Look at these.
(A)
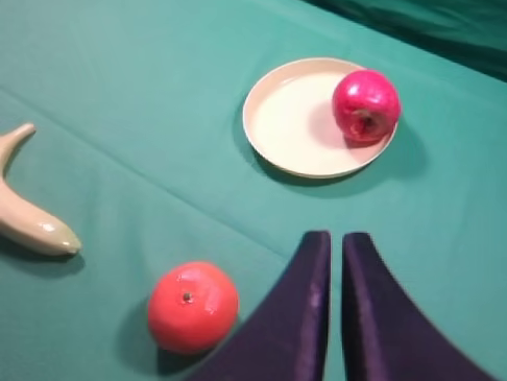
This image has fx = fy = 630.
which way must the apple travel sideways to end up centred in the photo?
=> left
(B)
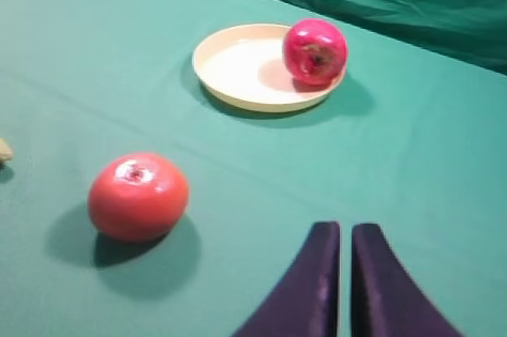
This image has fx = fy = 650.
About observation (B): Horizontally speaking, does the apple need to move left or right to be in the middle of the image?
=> right
